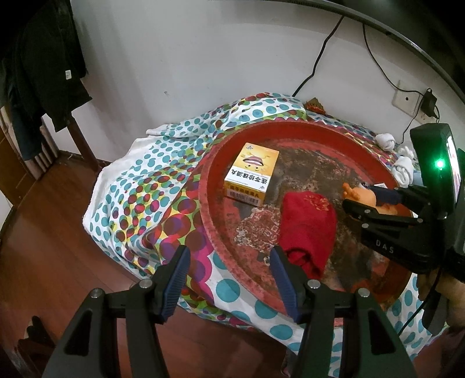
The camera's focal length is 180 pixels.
Suppose the planner flips the frame vertically. Which side, left or right, holds the round red tray at <317, 159>?
right

Would a gripper starting at the right edge of the image have more or less risk of hitting the orange toy animal than one at the left edge?
more

